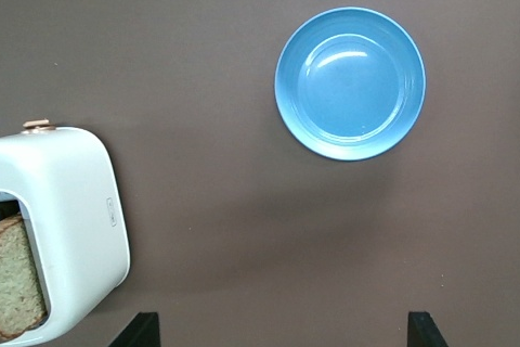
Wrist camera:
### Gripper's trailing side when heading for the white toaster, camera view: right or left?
right

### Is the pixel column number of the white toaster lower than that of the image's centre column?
yes

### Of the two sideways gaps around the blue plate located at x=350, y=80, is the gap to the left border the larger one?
yes

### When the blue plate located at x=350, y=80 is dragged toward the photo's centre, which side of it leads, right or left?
left

